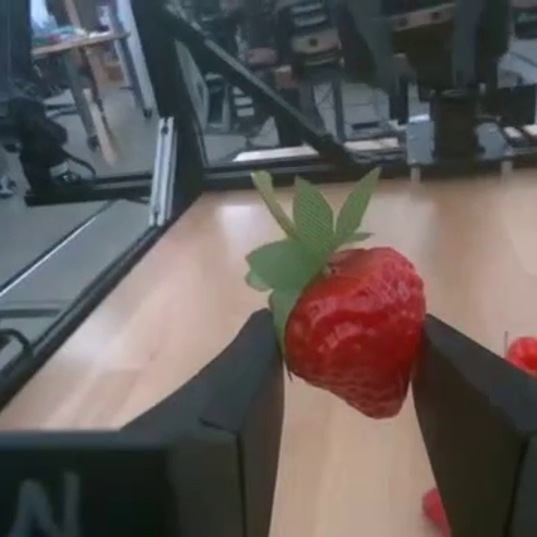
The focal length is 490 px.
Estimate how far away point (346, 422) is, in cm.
28.7
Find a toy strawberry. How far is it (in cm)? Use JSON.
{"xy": [346, 299], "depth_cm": 8.9}
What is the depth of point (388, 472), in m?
0.253
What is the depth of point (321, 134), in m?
0.642
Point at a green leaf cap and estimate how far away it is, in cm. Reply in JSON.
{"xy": [287, 261], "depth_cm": 10.6}
